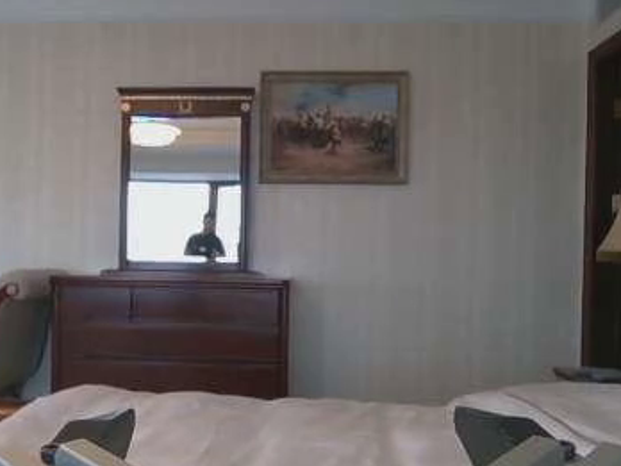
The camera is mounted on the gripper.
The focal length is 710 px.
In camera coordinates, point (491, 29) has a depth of 381 cm.
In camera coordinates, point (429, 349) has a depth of 374 cm.
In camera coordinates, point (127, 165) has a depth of 370 cm.
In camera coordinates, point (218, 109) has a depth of 372 cm.
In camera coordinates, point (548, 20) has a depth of 381 cm.
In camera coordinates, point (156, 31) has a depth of 376 cm.
